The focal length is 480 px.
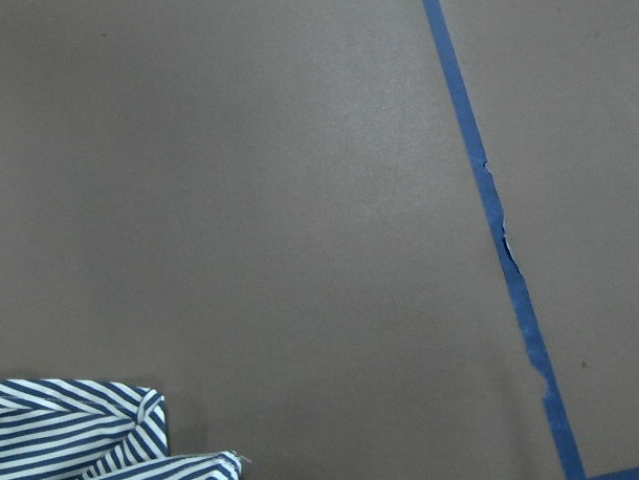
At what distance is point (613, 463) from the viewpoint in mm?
241

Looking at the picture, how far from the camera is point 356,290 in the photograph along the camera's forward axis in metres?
0.272

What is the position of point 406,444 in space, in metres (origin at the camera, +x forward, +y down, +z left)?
(0.251, 0.106, -0.045)

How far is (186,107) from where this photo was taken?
30.8 cm

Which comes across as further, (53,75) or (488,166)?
(53,75)

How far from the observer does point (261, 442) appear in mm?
257

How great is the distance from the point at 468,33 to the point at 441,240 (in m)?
0.137

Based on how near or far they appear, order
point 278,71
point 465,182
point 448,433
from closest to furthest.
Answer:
point 448,433, point 465,182, point 278,71

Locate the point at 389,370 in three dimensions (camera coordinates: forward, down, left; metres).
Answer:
(0.260, 0.070, -0.037)

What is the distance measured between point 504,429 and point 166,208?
0.739 feet

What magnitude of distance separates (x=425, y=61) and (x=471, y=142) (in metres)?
0.061

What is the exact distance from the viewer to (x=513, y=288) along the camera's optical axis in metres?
0.265

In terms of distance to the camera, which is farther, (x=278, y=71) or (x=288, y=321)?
(x=278, y=71)

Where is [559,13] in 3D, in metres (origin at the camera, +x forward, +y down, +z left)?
(0.303, -0.144, -0.152)

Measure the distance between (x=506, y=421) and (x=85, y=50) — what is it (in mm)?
344

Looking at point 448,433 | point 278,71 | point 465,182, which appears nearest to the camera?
point 448,433

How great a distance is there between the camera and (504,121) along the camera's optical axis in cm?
28.9

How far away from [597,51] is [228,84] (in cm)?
23.0

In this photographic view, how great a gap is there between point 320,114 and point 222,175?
2.79 inches

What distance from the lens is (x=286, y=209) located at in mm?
287

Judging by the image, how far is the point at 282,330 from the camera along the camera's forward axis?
270 millimetres

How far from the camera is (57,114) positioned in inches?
12.38

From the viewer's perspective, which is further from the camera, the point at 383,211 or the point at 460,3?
the point at 460,3
